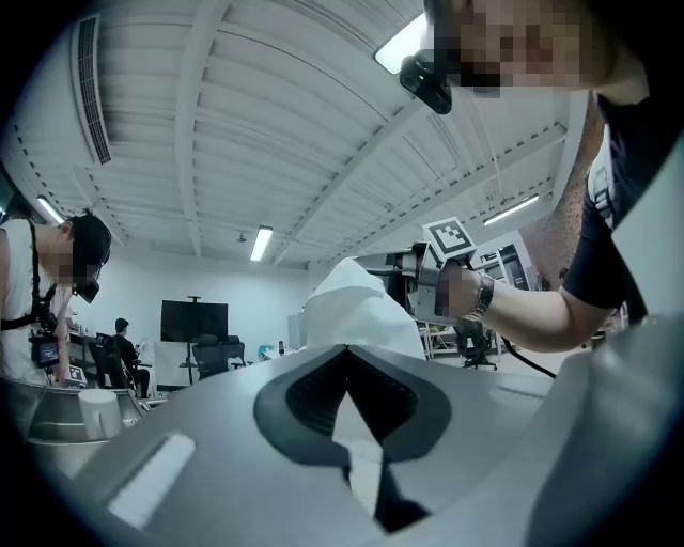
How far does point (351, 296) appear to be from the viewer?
14.9 cm

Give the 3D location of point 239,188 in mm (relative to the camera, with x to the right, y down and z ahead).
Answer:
(-1643, -1235, 2144)

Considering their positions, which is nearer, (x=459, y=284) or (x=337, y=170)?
(x=459, y=284)

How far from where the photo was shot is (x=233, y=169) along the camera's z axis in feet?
5.985

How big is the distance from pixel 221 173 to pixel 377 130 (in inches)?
88.06

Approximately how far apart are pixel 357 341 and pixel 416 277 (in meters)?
0.121

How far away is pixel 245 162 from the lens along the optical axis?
178.8 centimetres

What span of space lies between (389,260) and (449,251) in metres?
0.082

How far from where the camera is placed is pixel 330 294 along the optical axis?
6.01 inches

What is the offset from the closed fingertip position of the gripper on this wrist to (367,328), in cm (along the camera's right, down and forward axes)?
(1.2, 0.1, 2.4)

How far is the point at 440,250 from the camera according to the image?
194 millimetres

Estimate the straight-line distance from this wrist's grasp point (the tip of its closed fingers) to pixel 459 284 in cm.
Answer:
16.1

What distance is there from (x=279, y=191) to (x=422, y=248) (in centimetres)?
272.2

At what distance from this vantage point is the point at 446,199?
251.0 cm

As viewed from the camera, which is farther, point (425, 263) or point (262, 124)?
point (262, 124)

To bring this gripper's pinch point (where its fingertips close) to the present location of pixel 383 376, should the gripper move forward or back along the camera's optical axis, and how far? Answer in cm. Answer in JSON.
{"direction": "back", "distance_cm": 4.0}

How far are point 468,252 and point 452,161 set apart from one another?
281.7 cm

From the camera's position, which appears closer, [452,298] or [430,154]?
[452,298]

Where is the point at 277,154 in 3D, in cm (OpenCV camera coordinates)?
(-88.2, -148.7, 179.2)

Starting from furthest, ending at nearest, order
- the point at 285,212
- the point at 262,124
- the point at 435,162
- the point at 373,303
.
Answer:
the point at 285,212 > the point at 435,162 > the point at 262,124 > the point at 373,303

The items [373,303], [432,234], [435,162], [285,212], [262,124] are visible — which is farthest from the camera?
[285,212]

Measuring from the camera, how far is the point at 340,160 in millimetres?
2030

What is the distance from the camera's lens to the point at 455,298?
182 mm

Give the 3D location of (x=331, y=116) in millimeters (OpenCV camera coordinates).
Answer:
(-140, -1708, 1444)

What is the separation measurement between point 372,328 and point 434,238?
6.14 inches

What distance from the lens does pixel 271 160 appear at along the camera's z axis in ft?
6.099

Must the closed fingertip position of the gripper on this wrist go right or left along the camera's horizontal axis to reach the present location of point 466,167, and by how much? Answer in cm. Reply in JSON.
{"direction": "right", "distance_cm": 199.6}
